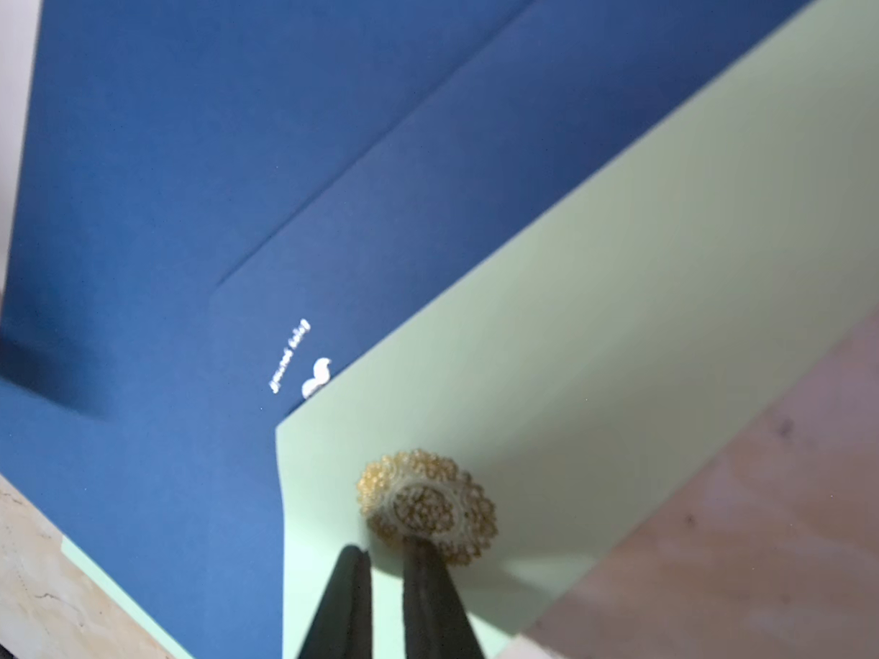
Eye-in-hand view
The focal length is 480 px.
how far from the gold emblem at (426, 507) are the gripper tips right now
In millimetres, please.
about 16 millimetres

